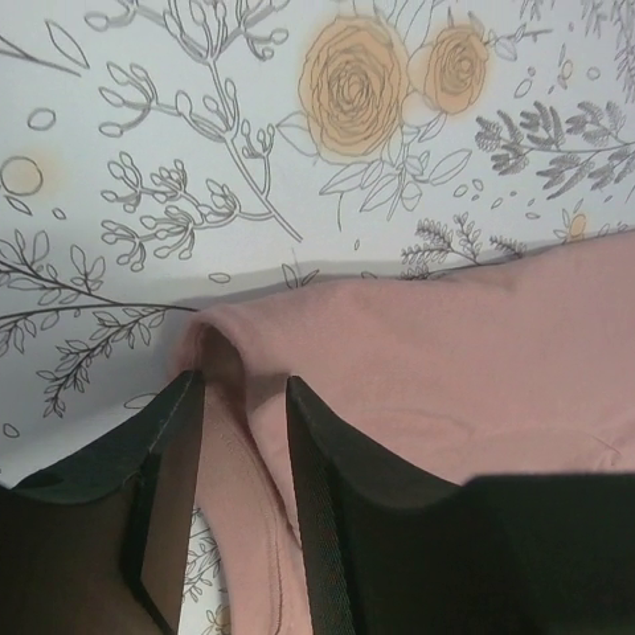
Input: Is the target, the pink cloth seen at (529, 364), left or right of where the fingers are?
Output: I'm going with right.
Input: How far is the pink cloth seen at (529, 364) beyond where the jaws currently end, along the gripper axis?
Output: About 52 mm, forward only.
